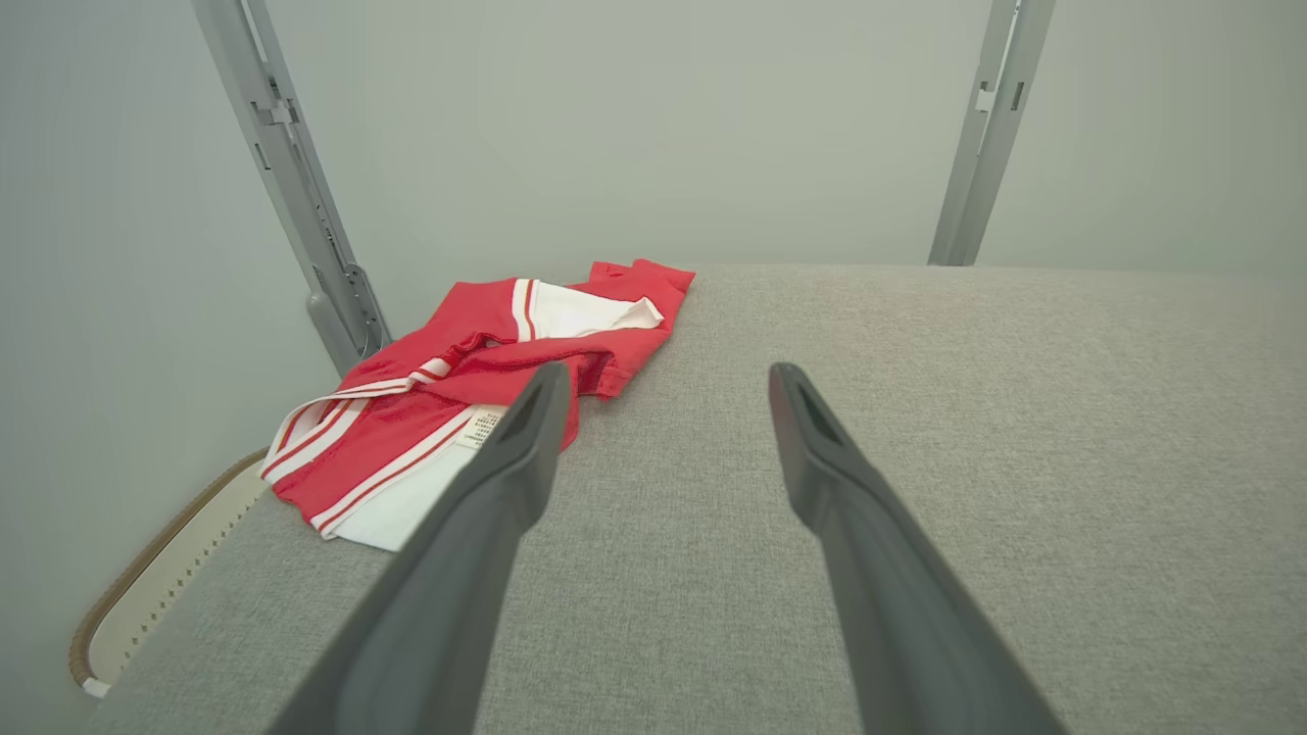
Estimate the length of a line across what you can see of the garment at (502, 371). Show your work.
Real span ≈ 32.4 cm
Edge pixels: (309, 522), (646, 260)
Apparent span = sqrt((646 - 309)^2 + (522 - 260)^2) = 427 px
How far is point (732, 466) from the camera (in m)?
0.269
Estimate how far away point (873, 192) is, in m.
0.735
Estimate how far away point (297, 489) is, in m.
0.284
